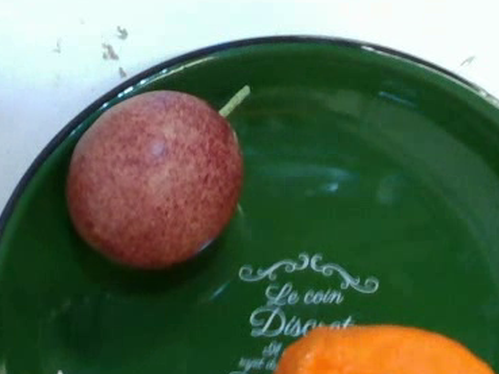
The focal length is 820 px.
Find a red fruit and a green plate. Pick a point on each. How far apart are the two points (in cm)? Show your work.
Red fruit: at (156, 165), depth ≈ 27.4 cm
Green plate: at (406, 201), depth ≈ 32.3 cm
Offset in the image plane ≈ 9.5 cm
Depth offset = 32.3 - 27.4 = 4.9 cm
Total distance = sqrt(offset in the image plane^2 + depth offset^2) = sqrt(9.5^2 + 4.9^2) = 10.7 cm
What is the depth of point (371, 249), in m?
0.32
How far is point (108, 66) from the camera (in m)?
0.35
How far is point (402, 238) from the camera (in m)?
0.32
